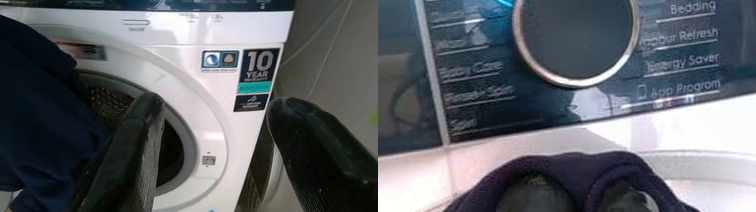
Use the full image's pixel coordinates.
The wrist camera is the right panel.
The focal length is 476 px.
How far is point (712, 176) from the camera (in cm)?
25.1
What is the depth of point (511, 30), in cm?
20.5
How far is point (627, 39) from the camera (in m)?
0.21
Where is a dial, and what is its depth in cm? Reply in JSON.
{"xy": [575, 20], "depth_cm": 20.4}
